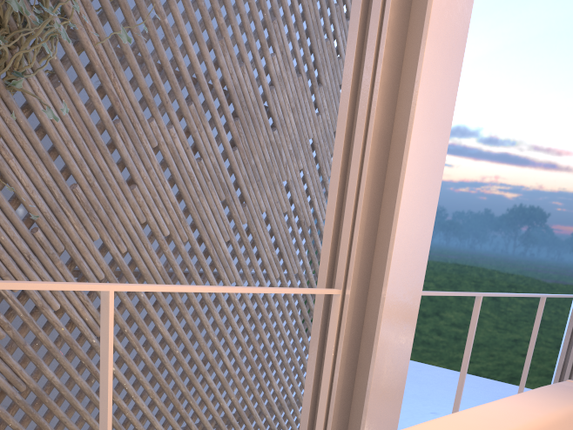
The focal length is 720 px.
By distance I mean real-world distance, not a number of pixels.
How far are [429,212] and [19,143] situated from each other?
1648 millimetres

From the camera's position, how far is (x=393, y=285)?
4.67ft

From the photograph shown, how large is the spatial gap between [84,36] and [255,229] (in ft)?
4.14

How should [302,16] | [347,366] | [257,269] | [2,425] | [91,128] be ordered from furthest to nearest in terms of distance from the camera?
[302,16], [257,269], [91,128], [2,425], [347,366]

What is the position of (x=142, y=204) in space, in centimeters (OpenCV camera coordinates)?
(-57, -3, 318)

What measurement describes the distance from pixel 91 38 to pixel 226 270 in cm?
116

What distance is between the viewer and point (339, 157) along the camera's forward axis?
1.49 m

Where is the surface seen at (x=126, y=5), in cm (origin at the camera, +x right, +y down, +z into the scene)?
(-55, -66, 308)

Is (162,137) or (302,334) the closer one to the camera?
(162,137)

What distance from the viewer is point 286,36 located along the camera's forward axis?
415 cm

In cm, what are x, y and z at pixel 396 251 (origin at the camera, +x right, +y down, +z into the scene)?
(20, 6, 142)

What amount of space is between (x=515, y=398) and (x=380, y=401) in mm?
279

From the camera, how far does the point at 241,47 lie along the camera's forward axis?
3.71 meters

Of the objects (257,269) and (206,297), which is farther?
(257,269)

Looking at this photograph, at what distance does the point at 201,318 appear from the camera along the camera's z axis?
3.56 m

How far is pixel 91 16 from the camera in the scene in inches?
116

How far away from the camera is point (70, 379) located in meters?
2.94

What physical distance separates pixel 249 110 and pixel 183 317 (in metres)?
0.98

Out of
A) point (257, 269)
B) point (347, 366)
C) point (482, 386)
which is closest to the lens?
point (347, 366)

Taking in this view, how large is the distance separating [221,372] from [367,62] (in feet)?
8.22

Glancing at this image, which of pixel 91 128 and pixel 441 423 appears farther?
pixel 91 128

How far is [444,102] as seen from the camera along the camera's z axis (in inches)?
58.7

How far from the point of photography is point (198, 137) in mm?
3466
